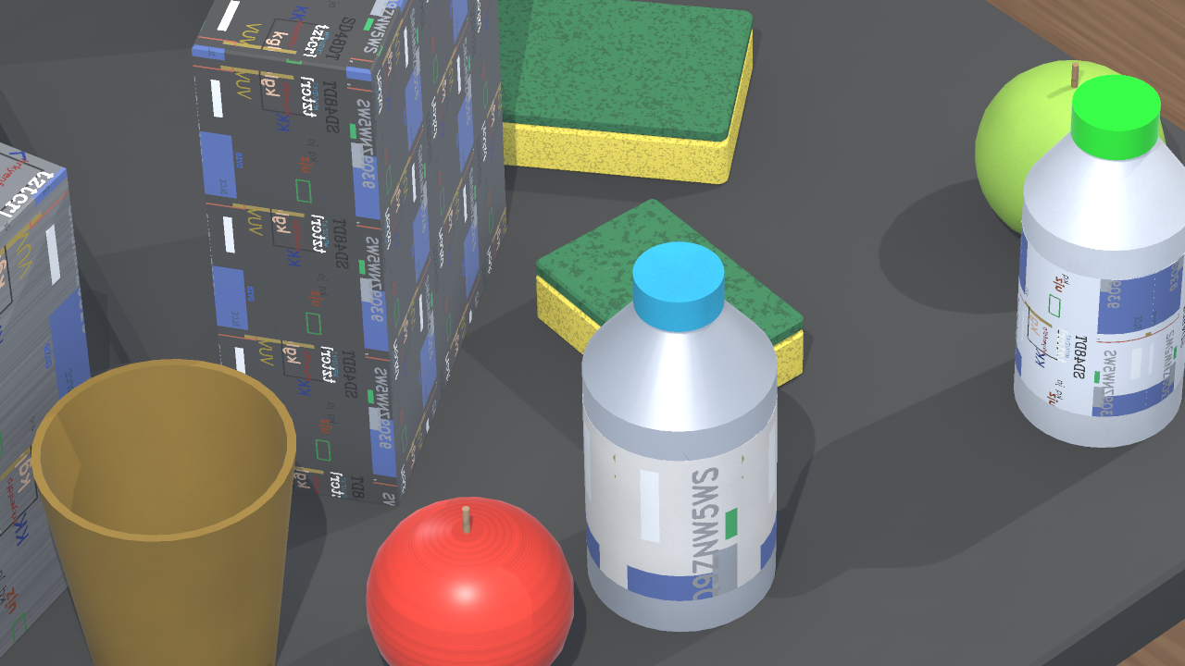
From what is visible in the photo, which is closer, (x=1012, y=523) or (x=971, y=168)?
(x=1012, y=523)

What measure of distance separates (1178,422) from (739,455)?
0.654 ft

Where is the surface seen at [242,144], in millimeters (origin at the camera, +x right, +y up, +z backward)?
(-116, 62, -1683)

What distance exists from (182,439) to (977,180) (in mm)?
356

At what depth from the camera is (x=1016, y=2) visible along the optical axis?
3.205 metres

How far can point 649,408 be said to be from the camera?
5.480 ft

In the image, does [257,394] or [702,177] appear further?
[702,177]

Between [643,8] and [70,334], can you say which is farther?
[643,8]

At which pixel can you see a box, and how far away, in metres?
[351,214], 1.692 metres

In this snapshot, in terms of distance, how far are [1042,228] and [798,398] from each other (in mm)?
124

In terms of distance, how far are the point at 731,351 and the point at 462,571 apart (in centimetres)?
11.4

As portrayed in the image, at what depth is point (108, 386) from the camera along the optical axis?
1.687 meters

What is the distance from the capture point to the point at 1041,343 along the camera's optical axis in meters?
1.777

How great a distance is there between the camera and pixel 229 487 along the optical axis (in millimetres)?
1712

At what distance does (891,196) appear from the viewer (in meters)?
1.898

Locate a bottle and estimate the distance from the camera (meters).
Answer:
[1103,274], 1.741 meters

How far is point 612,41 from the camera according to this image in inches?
75.80

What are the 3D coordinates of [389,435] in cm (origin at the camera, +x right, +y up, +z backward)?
(-7.0, -3.5, -175.7)

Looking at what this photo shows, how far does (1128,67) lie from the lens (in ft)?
10.352
